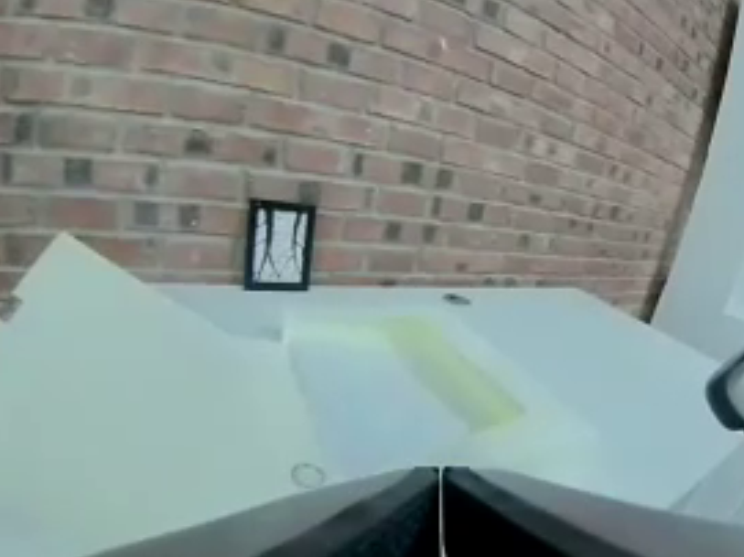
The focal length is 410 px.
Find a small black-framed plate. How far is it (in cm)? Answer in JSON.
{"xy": [281, 240], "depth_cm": 67.0}
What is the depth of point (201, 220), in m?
0.607
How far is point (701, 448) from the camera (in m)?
0.493
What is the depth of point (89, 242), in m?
0.521
